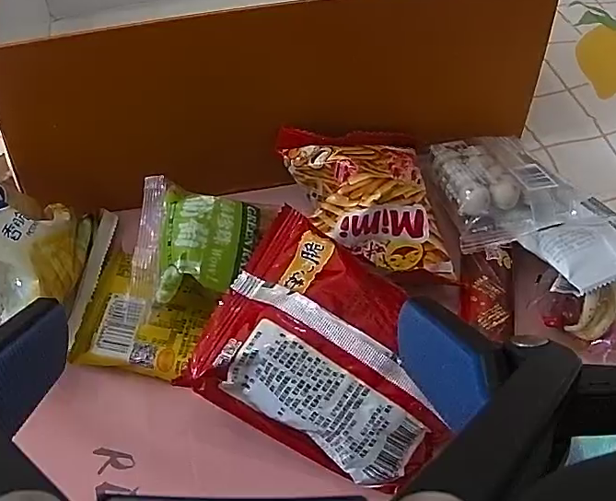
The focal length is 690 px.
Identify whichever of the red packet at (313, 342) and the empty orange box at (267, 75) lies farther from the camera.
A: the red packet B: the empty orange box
B: the empty orange box

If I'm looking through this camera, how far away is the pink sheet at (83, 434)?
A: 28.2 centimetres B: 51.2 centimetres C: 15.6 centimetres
A: 28.2 centimetres

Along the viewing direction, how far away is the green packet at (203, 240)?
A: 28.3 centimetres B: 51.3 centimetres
A: 28.3 centimetres

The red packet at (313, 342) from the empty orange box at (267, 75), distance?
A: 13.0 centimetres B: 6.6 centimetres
A: 13.0 centimetres

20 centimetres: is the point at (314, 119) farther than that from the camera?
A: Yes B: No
A: Yes

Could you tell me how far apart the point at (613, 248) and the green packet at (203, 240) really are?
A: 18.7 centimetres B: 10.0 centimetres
A: 18.7 centimetres

